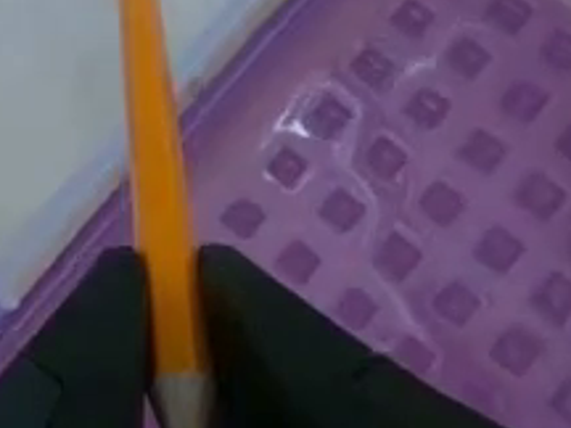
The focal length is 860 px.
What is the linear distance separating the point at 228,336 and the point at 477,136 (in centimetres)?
14.8

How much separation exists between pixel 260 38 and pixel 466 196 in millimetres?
63

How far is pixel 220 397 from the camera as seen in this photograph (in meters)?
0.090

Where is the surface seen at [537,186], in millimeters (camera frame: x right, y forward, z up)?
(57, 222, 7)

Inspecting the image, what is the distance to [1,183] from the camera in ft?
0.678

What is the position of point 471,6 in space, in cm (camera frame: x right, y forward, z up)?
(4.5, 22.7, 5.2)

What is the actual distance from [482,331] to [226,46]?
0.298 ft

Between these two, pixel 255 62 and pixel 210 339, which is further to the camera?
pixel 255 62

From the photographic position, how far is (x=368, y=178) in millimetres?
217

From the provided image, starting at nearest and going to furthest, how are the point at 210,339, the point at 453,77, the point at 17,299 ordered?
the point at 210,339
the point at 17,299
the point at 453,77

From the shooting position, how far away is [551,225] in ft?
0.723

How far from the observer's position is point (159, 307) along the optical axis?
0.096 meters

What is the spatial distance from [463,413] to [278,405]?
14 millimetres

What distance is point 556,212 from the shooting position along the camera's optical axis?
22.1 centimetres

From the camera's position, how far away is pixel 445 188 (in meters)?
0.219

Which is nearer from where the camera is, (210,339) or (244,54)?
(210,339)

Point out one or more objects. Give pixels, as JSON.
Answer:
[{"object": "orange pencil", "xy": [138, 75]}]

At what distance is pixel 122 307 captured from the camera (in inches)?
3.37
